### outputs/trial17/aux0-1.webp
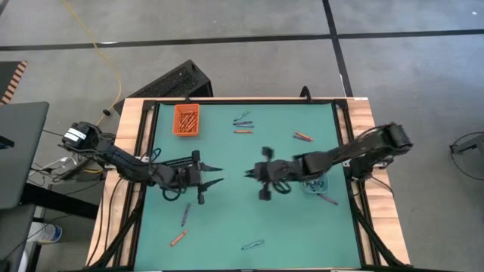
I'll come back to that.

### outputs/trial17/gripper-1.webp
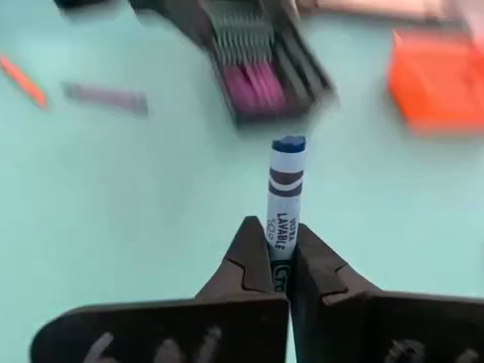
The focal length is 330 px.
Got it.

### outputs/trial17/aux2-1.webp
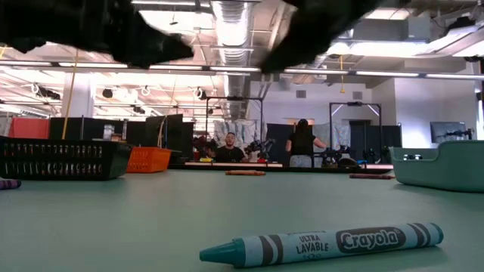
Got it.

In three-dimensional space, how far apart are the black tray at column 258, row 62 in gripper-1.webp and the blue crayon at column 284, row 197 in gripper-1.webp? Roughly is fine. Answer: About 371 mm.
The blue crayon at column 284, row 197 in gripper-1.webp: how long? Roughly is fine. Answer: About 39 mm.
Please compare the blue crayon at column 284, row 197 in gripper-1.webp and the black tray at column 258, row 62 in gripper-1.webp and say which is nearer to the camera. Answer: The blue crayon.
